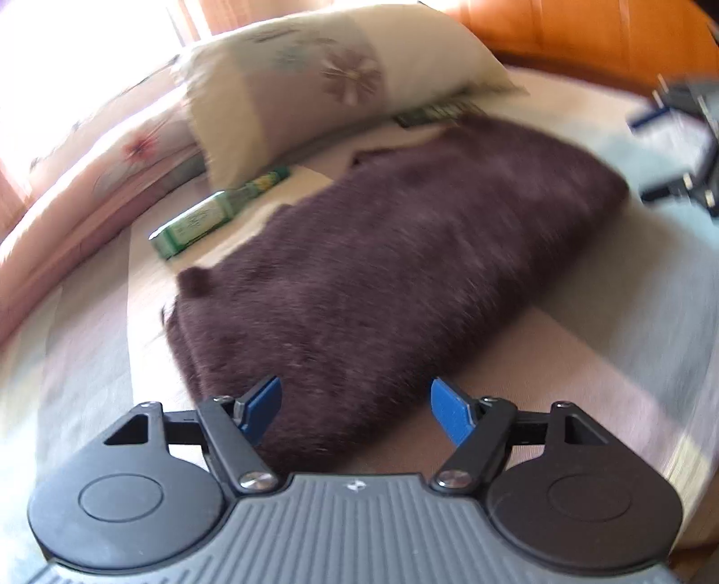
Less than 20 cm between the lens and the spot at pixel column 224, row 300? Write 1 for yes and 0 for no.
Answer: 0
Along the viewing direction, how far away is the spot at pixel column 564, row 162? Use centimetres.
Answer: 27.0
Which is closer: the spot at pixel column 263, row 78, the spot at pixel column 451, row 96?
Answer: spot at pixel column 263, row 78
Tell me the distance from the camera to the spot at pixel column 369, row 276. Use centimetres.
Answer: 24.9
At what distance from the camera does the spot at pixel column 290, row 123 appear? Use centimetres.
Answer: 48.2
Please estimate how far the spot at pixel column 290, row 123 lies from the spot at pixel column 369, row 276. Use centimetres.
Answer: 37.7
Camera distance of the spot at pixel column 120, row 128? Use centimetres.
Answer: 55.0
